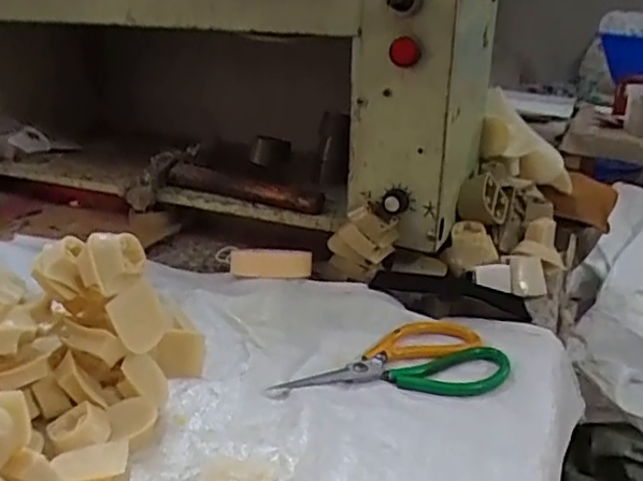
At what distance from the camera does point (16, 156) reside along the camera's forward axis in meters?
0.934

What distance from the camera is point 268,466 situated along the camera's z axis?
0.416 meters

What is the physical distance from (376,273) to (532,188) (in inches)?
11.79

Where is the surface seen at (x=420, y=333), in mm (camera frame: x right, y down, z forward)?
(89, 83, 585)

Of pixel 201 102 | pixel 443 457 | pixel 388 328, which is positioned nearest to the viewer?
pixel 443 457

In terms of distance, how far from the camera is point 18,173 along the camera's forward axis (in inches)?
35.27

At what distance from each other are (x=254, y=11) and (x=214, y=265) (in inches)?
11.01

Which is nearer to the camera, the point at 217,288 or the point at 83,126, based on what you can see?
the point at 217,288

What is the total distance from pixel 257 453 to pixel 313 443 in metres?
0.037

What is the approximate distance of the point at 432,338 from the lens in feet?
1.904

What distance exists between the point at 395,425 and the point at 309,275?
0.782ft

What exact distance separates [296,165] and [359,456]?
0.475 m

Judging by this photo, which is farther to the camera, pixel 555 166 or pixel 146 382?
pixel 555 166

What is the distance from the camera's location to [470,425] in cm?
47.6

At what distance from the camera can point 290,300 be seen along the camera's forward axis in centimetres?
63.9

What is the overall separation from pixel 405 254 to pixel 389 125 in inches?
5.68

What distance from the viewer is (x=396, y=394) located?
509mm

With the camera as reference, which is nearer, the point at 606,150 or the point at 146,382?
the point at 146,382

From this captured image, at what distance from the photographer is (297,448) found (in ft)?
1.410

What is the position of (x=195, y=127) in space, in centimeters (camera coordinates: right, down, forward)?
(-20.2, -18.2, 105.2)

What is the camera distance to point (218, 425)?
46.5cm

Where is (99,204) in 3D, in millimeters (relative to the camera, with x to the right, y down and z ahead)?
(-303, -49, 897)

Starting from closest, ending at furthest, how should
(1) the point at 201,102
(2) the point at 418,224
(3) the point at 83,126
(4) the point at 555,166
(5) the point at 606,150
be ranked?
(2) the point at 418,224
(4) the point at 555,166
(1) the point at 201,102
(3) the point at 83,126
(5) the point at 606,150
